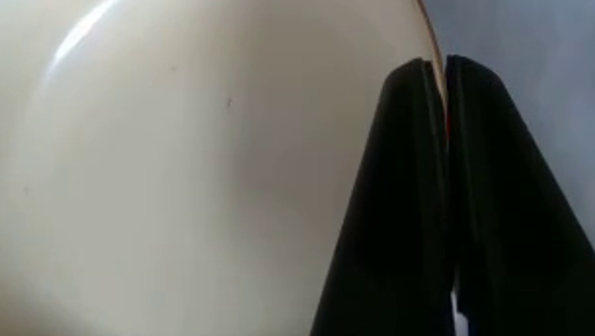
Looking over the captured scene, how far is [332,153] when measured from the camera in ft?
0.547

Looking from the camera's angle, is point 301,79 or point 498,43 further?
point 498,43

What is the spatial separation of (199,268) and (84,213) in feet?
0.131

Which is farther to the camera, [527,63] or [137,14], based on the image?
[527,63]

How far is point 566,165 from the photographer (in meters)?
0.694

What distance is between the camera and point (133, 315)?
187 millimetres

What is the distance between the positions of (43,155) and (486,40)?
61.7 centimetres

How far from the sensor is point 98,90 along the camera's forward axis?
0.199m

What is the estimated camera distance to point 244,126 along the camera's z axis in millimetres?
182

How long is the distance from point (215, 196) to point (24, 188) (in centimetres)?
5.8

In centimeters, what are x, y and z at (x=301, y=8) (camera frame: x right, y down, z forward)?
(0.1, -4.3, 17.2)

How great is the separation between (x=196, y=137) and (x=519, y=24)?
61.4 centimetres

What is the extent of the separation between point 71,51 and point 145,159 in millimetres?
40

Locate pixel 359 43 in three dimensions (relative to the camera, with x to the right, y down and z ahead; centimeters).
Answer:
(1.6, -3.2, 16.1)

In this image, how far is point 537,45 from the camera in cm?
70.2

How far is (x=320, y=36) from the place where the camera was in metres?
0.169

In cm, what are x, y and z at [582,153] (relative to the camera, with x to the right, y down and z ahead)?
(32.1, -1.5, 68.9)

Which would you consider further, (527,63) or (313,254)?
(527,63)

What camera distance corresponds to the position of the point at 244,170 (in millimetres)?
181

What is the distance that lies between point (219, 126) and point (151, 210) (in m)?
0.031

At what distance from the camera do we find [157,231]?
0.622 ft
